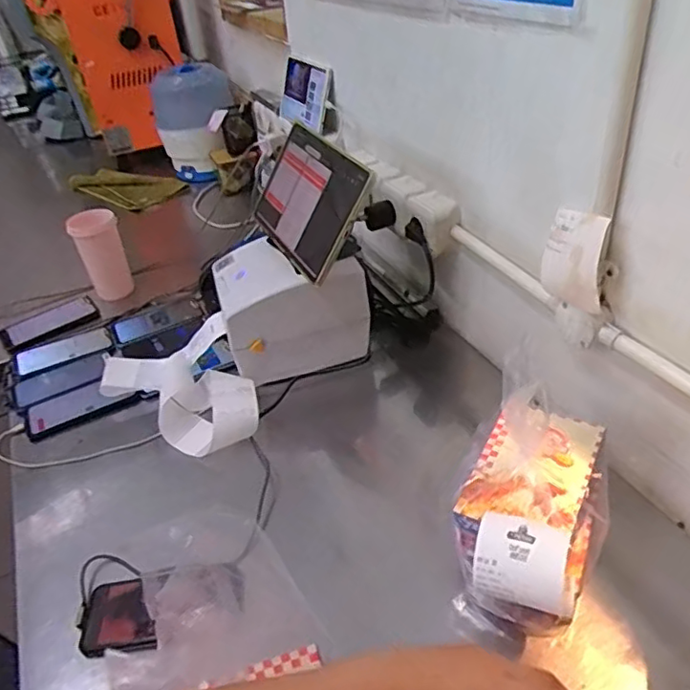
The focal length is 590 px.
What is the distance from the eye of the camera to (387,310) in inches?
39.92

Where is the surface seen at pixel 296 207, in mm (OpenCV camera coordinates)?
(-71, -201, 864)

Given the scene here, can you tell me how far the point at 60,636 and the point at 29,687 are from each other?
0.05 meters

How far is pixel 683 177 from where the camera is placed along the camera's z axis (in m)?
0.52

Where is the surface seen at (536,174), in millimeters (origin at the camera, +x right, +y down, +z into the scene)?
(223, -199, 688)

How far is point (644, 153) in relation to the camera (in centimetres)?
54.5

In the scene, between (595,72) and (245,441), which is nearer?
(595,72)

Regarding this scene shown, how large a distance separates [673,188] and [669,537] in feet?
1.30

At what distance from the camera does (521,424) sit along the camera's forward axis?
22.23 inches

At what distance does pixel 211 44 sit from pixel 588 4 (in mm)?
1637

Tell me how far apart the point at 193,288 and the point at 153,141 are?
93.7cm

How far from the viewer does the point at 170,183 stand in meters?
1.56

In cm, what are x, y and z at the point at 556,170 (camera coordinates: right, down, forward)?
(23.4, -19.3, 65.3)

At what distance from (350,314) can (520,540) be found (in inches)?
17.28

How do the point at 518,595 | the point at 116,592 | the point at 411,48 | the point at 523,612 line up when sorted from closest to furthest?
the point at 518,595
the point at 523,612
the point at 116,592
the point at 411,48

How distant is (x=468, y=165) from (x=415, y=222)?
0.11 meters

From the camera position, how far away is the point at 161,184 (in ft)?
5.08

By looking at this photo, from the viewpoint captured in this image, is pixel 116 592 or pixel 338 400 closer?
pixel 116 592

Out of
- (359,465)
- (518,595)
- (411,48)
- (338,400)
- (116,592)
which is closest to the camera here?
(518,595)

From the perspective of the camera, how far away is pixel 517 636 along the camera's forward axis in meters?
0.59

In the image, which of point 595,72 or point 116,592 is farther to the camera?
point 116,592

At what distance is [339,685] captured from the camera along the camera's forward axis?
415 mm

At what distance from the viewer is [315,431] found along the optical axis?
0.99m
